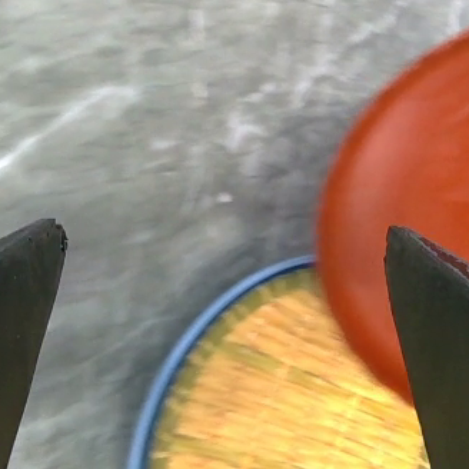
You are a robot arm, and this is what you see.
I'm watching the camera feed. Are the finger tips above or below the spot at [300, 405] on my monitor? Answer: above
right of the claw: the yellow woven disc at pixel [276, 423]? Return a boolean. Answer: true
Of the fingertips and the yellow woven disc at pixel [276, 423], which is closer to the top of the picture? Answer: the fingertips
